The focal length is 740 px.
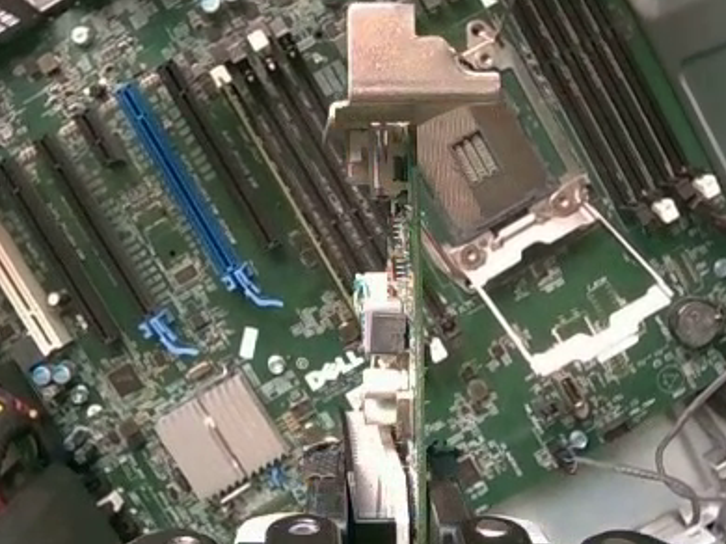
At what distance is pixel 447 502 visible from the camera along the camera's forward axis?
0.128 m

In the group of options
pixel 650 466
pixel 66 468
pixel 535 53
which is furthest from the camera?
pixel 650 466

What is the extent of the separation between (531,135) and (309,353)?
136 millimetres

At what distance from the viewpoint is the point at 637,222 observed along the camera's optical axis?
325mm

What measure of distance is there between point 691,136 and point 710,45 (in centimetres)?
4.9

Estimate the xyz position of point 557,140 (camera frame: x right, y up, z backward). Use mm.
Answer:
(85, 57, -322)

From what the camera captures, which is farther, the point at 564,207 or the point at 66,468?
the point at 564,207

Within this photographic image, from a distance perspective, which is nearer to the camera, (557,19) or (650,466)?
(557,19)

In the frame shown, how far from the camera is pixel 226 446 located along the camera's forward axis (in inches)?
12.45

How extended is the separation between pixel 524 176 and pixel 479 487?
141 millimetres

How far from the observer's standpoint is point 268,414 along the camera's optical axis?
1.048ft

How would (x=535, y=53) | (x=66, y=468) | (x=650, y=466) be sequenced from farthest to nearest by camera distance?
(x=650, y=466), (x=535, y=53), (x=66, y=468)

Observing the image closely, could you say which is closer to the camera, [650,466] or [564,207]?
[564,207]

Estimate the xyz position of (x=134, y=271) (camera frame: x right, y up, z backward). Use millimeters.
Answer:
(-98, 0, -311)

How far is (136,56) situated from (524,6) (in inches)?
6.56

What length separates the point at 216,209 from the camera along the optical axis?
0.316m

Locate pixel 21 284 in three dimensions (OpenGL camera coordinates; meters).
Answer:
(-0.142, -0.005, -0.300)

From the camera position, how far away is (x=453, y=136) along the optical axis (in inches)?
12.48

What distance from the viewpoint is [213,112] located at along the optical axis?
1.022ft

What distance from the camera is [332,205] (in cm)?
31.6

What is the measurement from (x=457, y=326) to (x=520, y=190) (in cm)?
6.6

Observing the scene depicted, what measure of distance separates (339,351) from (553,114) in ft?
0.458

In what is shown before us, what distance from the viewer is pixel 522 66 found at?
0.317 m
